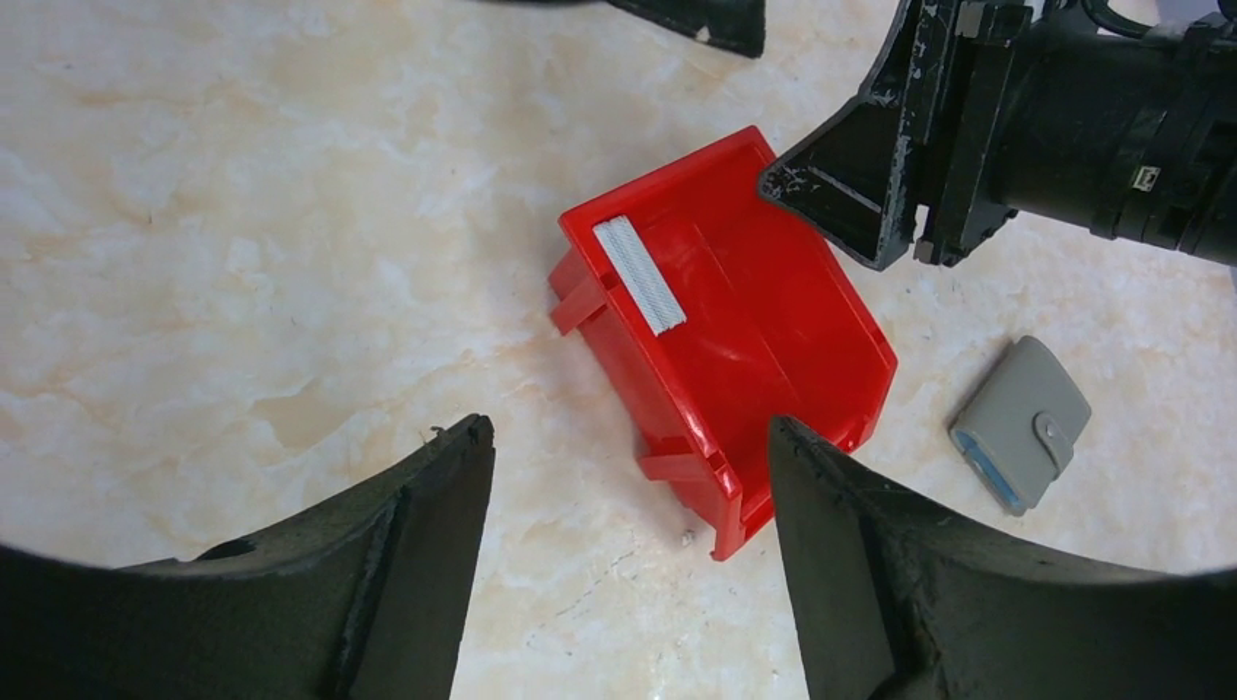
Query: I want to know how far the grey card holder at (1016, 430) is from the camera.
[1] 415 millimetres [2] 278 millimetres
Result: [1]
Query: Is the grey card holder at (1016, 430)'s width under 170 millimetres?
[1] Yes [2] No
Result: [1]
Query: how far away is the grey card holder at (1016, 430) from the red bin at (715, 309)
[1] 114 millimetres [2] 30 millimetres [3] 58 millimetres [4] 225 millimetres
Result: [4]
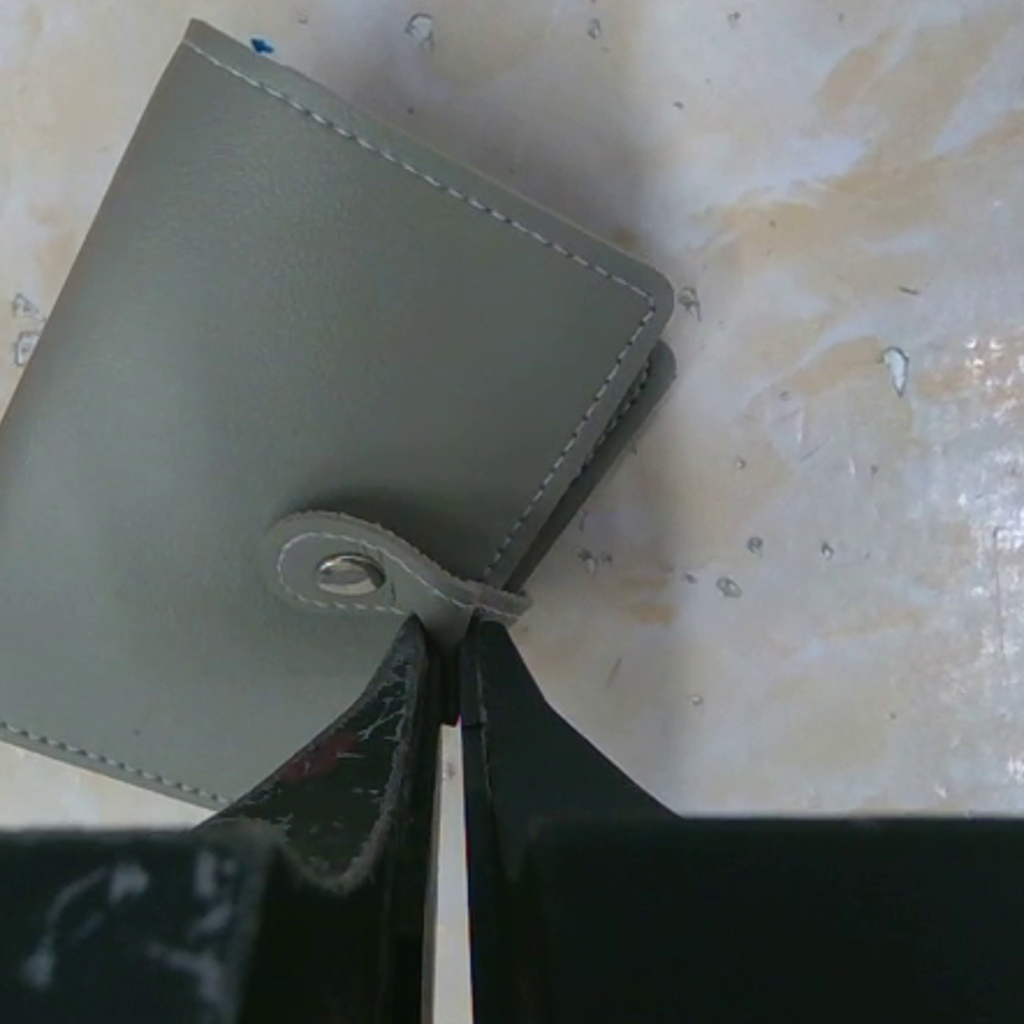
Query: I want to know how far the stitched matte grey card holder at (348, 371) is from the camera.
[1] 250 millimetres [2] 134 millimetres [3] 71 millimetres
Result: [2]
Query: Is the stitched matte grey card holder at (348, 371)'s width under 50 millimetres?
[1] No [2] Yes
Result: [1]
